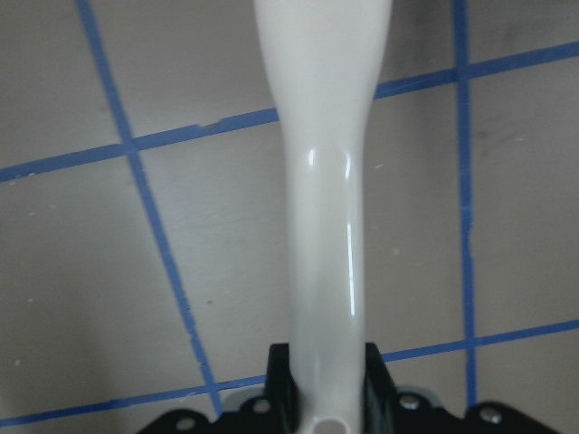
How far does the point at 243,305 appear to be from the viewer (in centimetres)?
36.6

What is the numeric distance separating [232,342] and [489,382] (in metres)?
0.251

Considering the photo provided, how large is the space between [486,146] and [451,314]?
15.0 centimetres

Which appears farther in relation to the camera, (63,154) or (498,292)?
(498,292)

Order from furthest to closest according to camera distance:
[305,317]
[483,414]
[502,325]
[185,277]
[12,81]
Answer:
[502,325] > [185,277] > [12,81] > [305,317] > [483,414]

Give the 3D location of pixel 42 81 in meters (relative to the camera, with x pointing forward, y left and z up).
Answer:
(0.292, 0.174, 0.096)

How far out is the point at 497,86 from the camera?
0.978 feet

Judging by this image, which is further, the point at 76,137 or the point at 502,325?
the point at 502,325

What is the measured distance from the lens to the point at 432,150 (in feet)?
1.035

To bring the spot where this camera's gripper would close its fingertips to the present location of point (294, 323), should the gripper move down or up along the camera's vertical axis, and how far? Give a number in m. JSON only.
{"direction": "up", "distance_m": 0.025}

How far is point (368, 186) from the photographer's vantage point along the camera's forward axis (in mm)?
326

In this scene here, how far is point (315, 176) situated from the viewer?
124 millimetres

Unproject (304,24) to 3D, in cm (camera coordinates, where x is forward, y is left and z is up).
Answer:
(11.8, -0.4, 5.4)

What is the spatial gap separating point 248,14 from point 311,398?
0.244m

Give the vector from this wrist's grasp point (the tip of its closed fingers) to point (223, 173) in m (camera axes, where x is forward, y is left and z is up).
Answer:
(0.160, 0.064, 0.092)

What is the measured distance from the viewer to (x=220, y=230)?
1.111ft

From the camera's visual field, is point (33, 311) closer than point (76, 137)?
No

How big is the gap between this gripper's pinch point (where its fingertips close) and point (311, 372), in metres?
0.033

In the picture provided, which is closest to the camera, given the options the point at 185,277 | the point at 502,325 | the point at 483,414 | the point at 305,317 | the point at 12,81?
the point at 483,414

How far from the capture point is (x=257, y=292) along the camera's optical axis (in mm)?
362

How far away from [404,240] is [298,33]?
253 millimetres

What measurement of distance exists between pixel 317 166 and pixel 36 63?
0.859 ft

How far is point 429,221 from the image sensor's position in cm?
33.8

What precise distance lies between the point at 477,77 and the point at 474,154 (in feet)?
0.183

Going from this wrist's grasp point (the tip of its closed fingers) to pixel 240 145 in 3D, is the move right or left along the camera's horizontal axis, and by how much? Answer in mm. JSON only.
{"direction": "left", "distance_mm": 50}

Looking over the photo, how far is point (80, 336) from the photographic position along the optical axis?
37.7 cm

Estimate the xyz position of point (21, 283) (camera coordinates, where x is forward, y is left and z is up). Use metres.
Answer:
(0.355, 0.229, -0.055)
